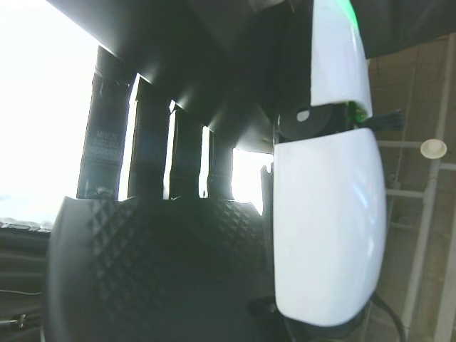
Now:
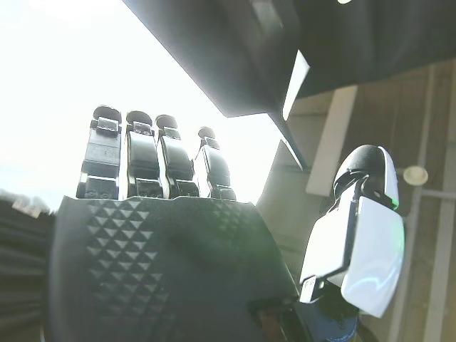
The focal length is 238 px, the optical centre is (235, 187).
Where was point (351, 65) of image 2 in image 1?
[366, 36]
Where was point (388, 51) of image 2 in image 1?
[408, 19]
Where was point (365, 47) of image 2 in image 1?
[381, 16]
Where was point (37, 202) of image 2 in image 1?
[48, 226]
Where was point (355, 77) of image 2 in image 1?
[370, 49]
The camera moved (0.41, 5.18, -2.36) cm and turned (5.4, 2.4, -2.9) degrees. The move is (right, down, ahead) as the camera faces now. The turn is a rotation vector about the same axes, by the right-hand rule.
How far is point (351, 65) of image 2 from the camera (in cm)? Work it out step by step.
In image 1: (366, 36)
Lens distortion: too large to triangulate
Depth by eye ≈ 103.1 cm
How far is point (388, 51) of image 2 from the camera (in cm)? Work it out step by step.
In image 1: (408, 19)
Lens distortion: too large to triangulate
Depth by eye ≈ 95.1 cm
